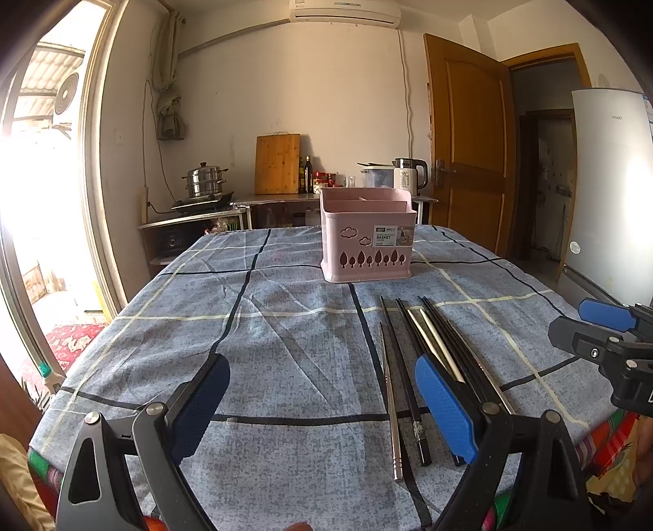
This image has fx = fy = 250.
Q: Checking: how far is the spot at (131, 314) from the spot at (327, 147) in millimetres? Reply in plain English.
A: Around 1687 millimeters, point to point.
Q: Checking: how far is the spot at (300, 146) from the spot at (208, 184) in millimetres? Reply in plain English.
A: Around 700 millimeters, point to point.
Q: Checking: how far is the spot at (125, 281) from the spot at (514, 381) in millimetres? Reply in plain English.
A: Around 1672 millimeters, point to point.
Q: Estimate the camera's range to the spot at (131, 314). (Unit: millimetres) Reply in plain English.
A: The camera is 302 millimeters from the spot at (131, 314).
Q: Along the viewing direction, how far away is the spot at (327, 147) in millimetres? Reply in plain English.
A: About 1598 millimeters from the camera.
